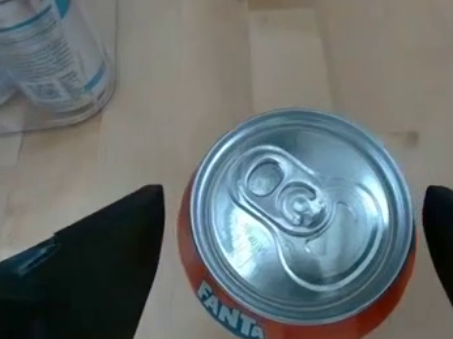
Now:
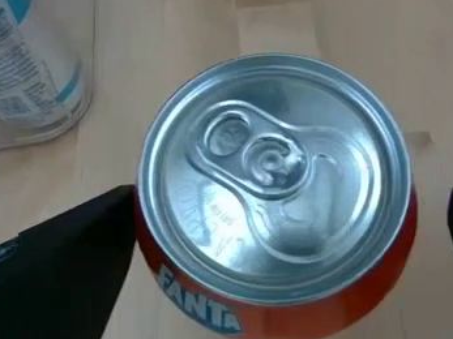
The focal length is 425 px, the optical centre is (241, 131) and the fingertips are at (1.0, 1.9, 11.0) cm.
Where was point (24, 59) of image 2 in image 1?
[62, 50]
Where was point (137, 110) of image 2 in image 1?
[156, 102]
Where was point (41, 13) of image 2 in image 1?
[79, 10]
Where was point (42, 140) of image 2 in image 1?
[69, 123]
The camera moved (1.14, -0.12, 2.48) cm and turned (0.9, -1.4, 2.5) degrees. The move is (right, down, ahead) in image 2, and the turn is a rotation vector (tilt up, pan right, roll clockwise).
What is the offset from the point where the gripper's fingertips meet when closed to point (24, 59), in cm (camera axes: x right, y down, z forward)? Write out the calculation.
In image 1: (62, 50)
Lens distortion: small
Corrected for the turn = (62, 50) rotated by (-0.9, 1.4, -2.5) degrees = (71, 65)
Disparity in x = 71 - 24 = 47 px
Pixels from centre = 71 - 241 = -170 px
Depth = (focal length * move right - pixels from centre * move ahead) / disparity = (425 * 1.14 - (-170) * 2.48) / 47 = (484.5 - (-421.6)) / 47 = 906.1 / 47 = 19.3 cm
Right of the camera = (x - centre x) * depth / focal length = (24 - 241) * 19.3 / 425 = -9.9 cm
Down from the camera = (y - centre y) * depth / focal length = (59 - 131) * 19.3 / 425 = -3.3 cm
Offset = (right, down, depth) - fingertips = (-9.9, -3.3, 19.3) - (1.0, 1.9, 11.0) = (-10.9, -5.2, 8.3) cm
Would closing now pinch that exact spot? no
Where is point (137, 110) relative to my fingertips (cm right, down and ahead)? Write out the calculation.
In image 1: (156, 102)
Lens distortion: small
Corrected for the turn = (156, 102) rotated by (-0.9, 1.4, -2.5) degrees = (166, 112)
Disparity in x = 166 - 137 = 29 px
Pixels from centre = 166 - 241 = -75 px
Depth = (focal length * move right - pixels from centre * move ahead) / disparity = (425 * 1.14 - (-75) * 2.48) / 29 = (484.5 - (-186)) / 29 = 670.5 / 29 = 23.1 cm
Right of the camera = (x - centre x) * depth / focal length = (137 - 241) * 23.1 / 425 = -5.7 cm
Down from the camera = (y - centre y) * depth / focal length = (110 - 131) * 23.1 / 425 = -1.1 cm
Offset = (right, down, depth) - fingertips = (-5.7, -1.1, 23.1) - (1.0, 1.9, 11.0) = (-6.7, -3.0, 12.1) cm
Would closing now pinch that exact spot? no
